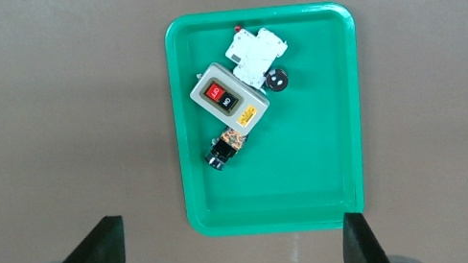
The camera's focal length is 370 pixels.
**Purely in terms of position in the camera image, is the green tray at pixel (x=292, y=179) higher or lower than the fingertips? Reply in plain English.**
In the camera image, the green tray at pixel (x=292, y=179) appears higher than the fingertips.

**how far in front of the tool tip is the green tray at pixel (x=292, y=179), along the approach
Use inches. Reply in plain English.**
The fingertips would draw level with the green tray at pixel (x=292, y=179) after a forward move of 15.6 inches.

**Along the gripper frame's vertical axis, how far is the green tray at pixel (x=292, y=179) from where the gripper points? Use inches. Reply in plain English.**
The TCP, moving up or down in the tool frame to center on the green tray at pixel (x=292, y=179), needs to go 4.9 inches down.

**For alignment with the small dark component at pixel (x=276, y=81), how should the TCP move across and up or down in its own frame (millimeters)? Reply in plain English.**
To line the gripper up with the small dark component at pixel (x=276, y=81) in its own frame, it should move 33 millimeters right and 33 millimeters up.

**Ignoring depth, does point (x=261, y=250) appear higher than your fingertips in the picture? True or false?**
False.

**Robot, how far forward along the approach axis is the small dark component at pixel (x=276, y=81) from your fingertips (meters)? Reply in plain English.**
The forward offset of the small dark component at pixel (x=276, y=81) from the gripper's fingertips along the gripper's pointing direction is 0.337 meters.

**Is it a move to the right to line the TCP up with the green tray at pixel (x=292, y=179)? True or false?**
true

